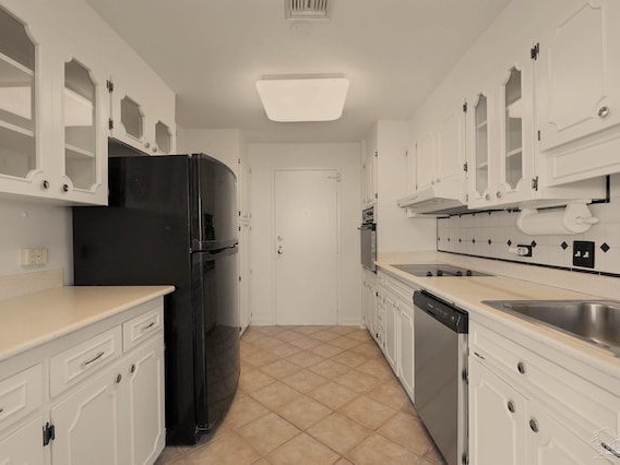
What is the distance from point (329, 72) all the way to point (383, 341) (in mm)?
2329

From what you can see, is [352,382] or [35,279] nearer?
[35,279]

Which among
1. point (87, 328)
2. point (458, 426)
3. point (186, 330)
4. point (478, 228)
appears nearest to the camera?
point (87, 328)

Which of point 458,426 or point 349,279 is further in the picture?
point 349,279

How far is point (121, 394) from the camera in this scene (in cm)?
132

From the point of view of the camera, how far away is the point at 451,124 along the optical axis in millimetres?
2272

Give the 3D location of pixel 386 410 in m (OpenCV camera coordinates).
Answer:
(0.52, 1.21, 2.15)

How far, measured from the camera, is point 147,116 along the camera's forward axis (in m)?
2.17

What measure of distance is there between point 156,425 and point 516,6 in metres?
2.75

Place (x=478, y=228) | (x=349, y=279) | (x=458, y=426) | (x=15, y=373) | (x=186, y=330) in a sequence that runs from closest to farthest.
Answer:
(x=15, y=373), (x=458, y=426), (x=186, y=330), (x=478, y=228), (x=349, y=279)

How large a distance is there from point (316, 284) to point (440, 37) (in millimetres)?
3009

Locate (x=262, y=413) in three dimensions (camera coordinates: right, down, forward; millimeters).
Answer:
(-323, 1227, 2131)

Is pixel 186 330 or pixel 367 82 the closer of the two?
pixel 186 330

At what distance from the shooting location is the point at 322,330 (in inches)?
155

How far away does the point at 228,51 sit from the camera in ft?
6.62

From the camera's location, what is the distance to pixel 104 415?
1214mm

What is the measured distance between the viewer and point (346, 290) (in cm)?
414

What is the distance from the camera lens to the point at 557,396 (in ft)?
3.05

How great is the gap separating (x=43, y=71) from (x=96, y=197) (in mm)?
582

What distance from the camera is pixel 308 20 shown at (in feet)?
5.56

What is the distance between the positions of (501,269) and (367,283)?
5.68 feet

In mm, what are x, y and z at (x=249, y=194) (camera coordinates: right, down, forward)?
(-781, -486, 4031)

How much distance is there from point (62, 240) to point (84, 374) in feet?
3.13
